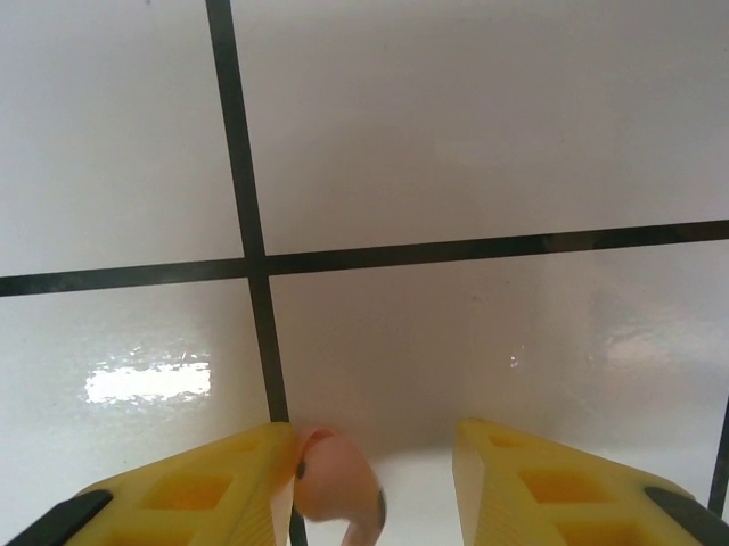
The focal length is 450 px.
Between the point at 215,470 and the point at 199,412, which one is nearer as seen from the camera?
the point at 215,470

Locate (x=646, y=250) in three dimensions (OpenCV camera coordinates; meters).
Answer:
(0.056, -0.005, 0.088)

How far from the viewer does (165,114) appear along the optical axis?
0.254ft

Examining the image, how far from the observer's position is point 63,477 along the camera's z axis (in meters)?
0.099

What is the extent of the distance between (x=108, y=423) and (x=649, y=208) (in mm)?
118

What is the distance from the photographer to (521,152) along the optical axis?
8.1cm

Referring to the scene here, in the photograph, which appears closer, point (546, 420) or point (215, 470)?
point (215, 470)

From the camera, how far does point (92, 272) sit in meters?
0.085

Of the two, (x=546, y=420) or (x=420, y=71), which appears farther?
(x=546, y=420)

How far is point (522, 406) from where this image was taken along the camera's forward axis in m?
0.097

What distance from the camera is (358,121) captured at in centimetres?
7.9

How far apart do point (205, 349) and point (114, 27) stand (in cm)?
5.9

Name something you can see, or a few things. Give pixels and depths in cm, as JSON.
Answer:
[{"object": "coral-pink earbud", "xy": [336, 484], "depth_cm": 9.3}]

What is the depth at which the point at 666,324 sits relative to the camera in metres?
0.093

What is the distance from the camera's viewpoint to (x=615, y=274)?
89 mm

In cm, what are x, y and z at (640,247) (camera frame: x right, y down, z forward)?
(5.4, -0.6, 8.8)

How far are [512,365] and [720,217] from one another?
49 mm

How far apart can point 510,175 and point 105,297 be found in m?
0.081
